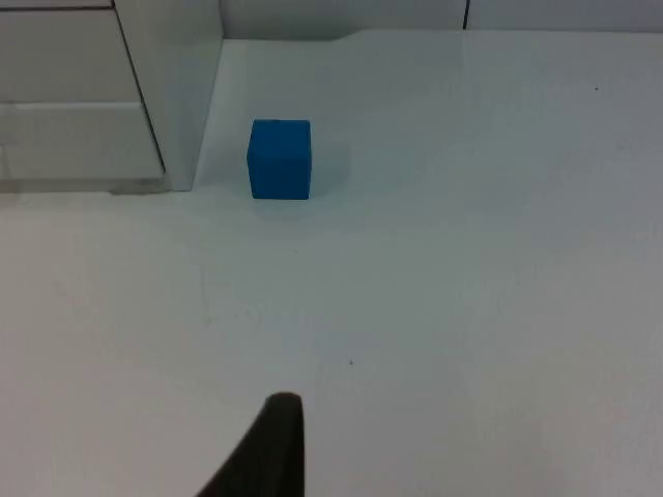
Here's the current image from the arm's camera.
<question>What's the actual width across the blue block @ x=280, y=145 (centimeters)?</question>
<answer>5</answer>
<question>I'd like the distance from the camera to the drawer @ x=49, y=140. (in centimeters)</question>
<answer>51</answer>
<question>Estimate how far from the lens the blue block @ x=280, y=145 is. (in centimeters)</question>
<answer>53</answer>
